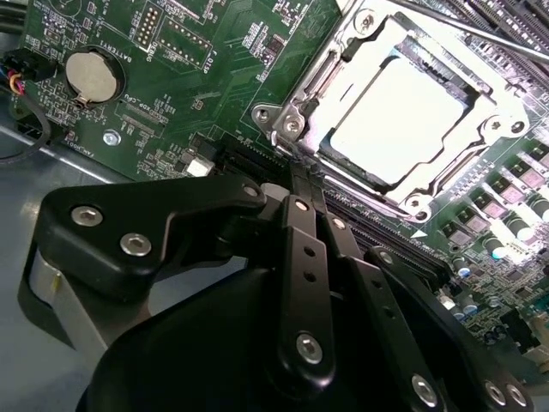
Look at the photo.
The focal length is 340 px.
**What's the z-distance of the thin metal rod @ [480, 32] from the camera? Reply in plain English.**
The thin metal rod @ [480, 32] lies at roughly 12.3 cm from the camera.

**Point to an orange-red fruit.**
I can't see the orange-red fruit here.

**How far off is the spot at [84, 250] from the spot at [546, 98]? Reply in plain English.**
The Euclidean distance from the spot at [546, 98] to the spot at [84, 250] measures 17.3 cm.

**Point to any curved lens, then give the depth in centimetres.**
I can't spot any curved lens.

